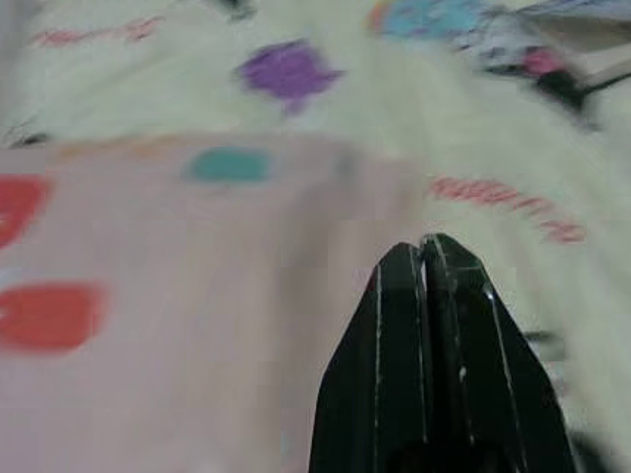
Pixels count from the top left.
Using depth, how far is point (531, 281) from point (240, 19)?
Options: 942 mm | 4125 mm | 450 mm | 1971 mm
450 mm
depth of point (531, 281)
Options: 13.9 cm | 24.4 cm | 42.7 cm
42.7 cm
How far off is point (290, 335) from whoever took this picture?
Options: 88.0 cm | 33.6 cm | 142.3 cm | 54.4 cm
33.6 cm
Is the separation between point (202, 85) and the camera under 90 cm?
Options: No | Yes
Yes
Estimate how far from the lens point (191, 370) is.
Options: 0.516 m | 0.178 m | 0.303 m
0.303 m
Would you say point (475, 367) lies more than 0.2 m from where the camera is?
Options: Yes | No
No
